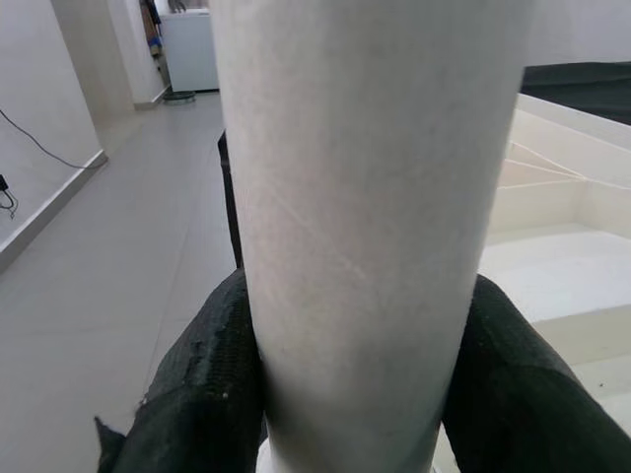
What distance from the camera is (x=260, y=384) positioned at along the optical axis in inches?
2.75

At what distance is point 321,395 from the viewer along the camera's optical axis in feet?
0.202

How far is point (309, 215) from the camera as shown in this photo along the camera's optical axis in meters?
0.052

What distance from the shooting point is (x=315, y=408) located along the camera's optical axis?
63 mm

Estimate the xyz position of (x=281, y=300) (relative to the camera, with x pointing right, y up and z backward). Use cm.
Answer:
(-0.5, -0.9, -5.7)

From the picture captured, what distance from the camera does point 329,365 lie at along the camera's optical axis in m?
0.058

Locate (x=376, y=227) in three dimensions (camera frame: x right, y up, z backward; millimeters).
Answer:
(7, 2, -51)

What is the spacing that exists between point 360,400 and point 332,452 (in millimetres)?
14

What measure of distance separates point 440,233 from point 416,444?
4.0 centimetres

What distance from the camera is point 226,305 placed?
0.071 meters

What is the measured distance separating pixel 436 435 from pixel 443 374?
0.018m

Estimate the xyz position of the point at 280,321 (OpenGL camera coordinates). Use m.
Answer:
(-0.006, -0.012, -0.059)

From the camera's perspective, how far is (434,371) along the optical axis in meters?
0.062

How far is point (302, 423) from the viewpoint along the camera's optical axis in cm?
6.7

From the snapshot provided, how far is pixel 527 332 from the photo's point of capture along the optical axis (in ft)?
0.210

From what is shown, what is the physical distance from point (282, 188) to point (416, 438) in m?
0.048
